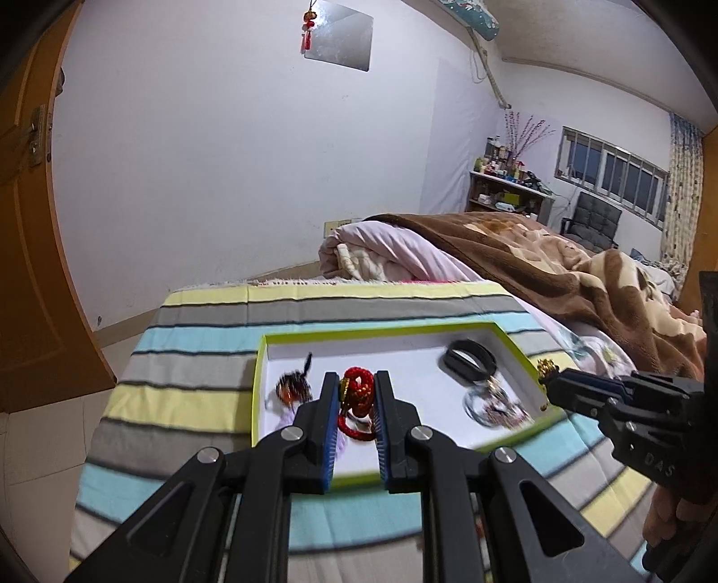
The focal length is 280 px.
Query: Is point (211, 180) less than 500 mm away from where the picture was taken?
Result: No.
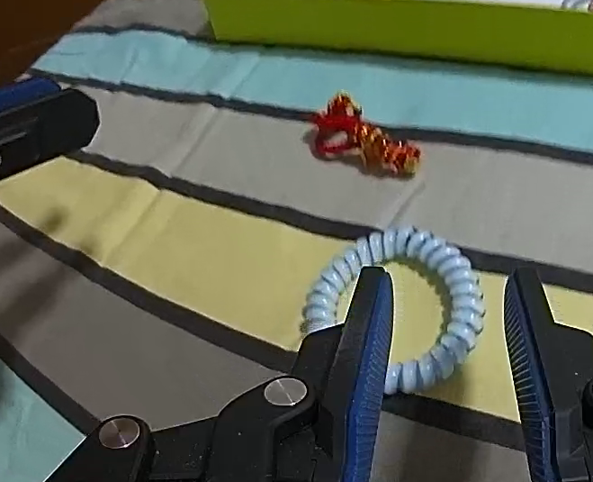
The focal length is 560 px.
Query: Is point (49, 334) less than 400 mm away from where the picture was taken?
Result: Yes.
